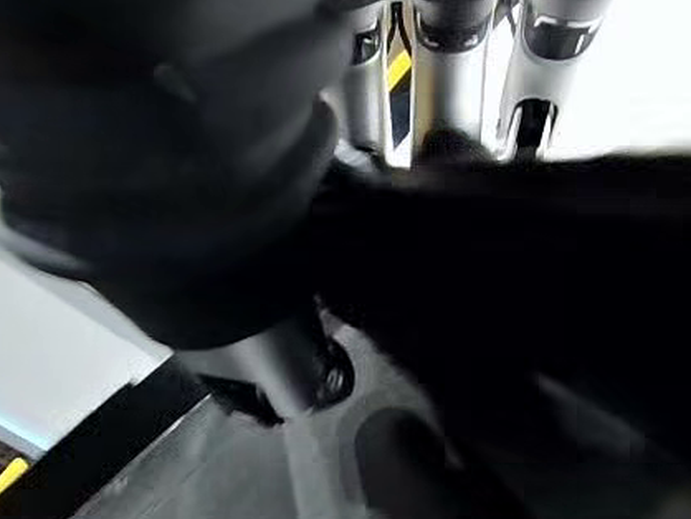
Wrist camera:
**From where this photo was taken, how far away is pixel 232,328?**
Maybe 7.2 centimeters.

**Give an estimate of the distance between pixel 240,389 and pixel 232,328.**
Around 1.6 centimeters.

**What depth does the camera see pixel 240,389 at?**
That's 8.2 centimeters.

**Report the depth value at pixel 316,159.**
Maybe 6.6 centimeters.

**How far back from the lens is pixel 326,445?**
Maybe 9.7 centimeters.

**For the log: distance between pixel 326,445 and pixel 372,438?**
Straight line: 1.0 centimeters.

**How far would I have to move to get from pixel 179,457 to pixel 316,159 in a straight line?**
Just about 10.3 centimeters.

